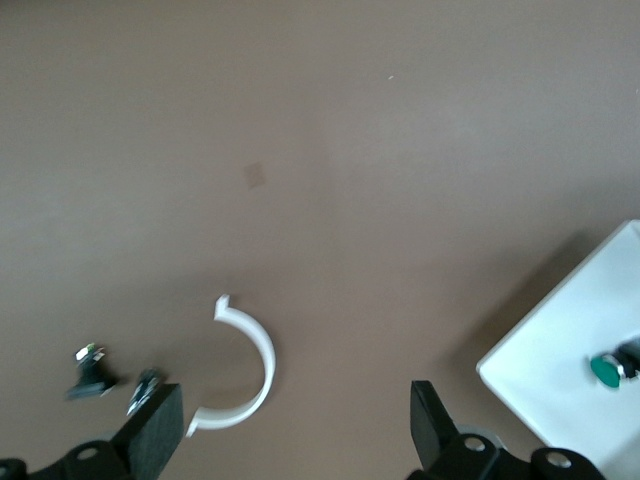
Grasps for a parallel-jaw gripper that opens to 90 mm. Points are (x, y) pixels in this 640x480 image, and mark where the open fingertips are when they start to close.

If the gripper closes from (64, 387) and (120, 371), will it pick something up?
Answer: Yes

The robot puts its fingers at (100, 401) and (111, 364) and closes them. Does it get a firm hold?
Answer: Yes

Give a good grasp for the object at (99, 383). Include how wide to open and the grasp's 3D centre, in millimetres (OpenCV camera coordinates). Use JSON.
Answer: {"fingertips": [[67, 380], [117, 371]], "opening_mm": 70, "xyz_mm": [-317, 181, 528]}

